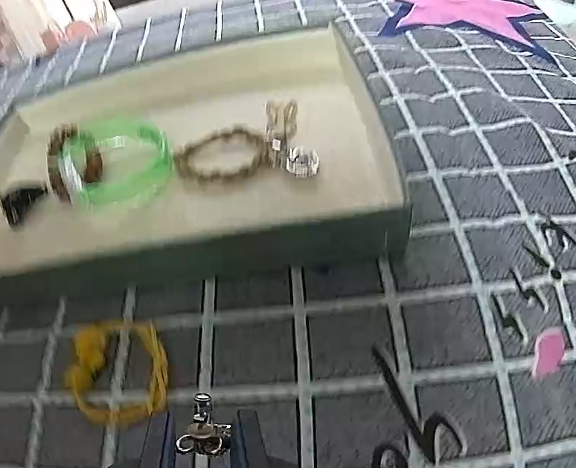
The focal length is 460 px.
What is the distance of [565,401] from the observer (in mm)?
159

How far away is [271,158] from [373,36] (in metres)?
0.191

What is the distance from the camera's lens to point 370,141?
27.6cm

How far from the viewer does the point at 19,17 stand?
63.23 inches

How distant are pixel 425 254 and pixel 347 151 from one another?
8.7cm

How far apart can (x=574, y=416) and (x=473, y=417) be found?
0.158 ft

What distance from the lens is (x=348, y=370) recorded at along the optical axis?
0.605ft

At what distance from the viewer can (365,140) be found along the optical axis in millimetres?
280

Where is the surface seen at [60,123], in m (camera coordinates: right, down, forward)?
(-0.194, -0.105, 0.361)

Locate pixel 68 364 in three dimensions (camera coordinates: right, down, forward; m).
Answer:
(-0.109, 0.063, 0.202)

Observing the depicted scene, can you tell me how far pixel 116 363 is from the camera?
0.654ft

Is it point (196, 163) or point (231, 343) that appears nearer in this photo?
point (231, 343)

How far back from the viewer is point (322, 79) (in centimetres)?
33.4

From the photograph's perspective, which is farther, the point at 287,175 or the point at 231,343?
the point at 287,175

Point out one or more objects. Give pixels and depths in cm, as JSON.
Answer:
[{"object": "small silver earring", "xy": [202, 434], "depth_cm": 11.8}]

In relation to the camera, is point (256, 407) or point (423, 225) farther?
point (423, 225)

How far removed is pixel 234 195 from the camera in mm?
260

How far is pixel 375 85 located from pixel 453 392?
0.739 ft
